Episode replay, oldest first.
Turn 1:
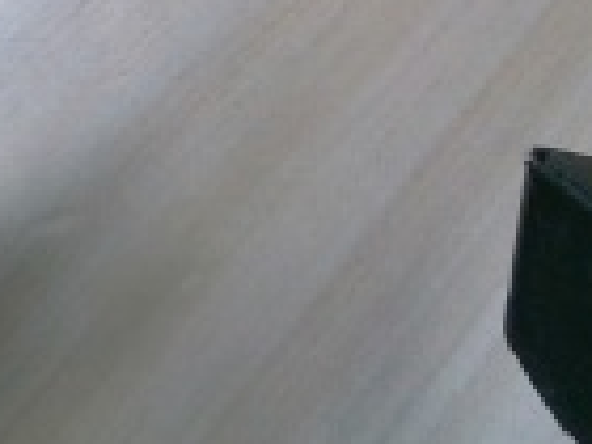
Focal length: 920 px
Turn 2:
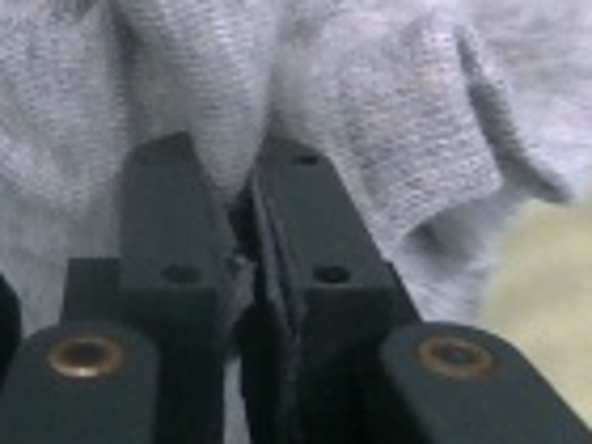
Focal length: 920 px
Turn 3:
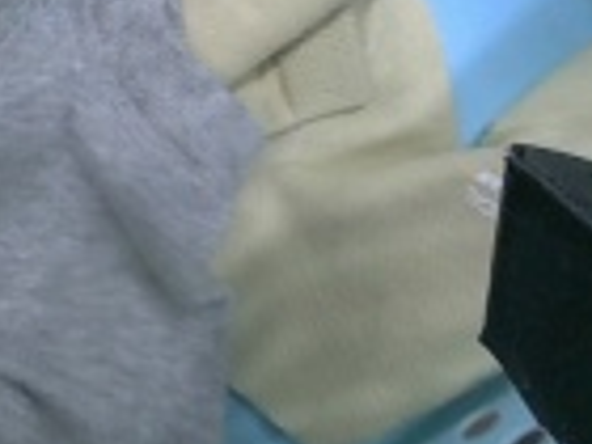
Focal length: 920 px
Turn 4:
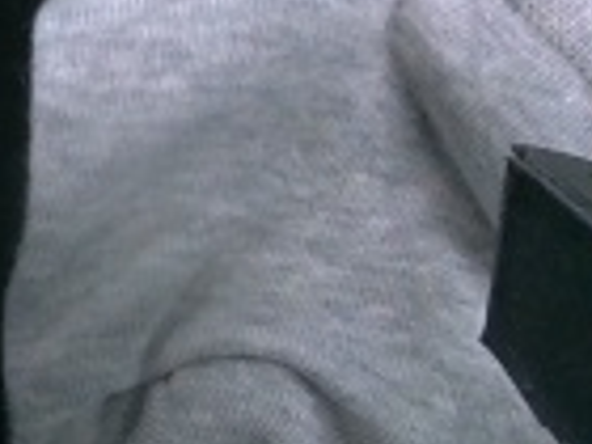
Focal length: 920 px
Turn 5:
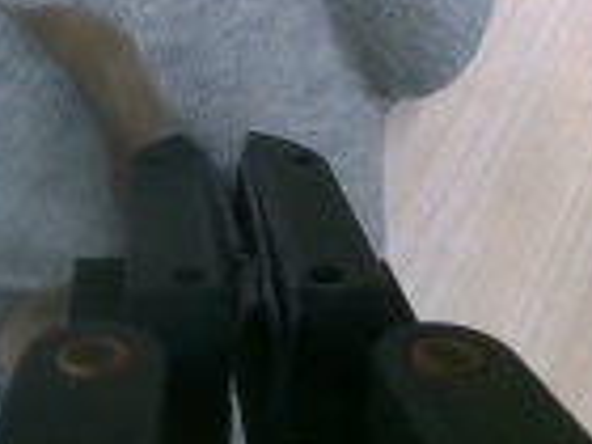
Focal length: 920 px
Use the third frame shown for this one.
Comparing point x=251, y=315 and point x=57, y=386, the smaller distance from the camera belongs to point x=57, y=386.
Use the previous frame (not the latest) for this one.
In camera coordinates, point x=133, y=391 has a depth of 4.4 inches.
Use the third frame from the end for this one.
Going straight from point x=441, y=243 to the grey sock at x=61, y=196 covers 2.9 inches.
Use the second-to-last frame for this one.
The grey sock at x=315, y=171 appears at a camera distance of 4.8 inches.
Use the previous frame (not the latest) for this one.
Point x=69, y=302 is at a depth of 4.2 inches.
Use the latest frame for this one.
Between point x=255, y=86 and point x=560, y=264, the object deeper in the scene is point x=560, y=264.
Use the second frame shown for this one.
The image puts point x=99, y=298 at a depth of 3.4 inches.
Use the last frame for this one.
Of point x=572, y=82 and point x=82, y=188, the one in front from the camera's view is point x=82, y=188.
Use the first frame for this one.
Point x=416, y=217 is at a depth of 6.1 inches.
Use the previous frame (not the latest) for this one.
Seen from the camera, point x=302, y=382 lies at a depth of 4.5 inches.
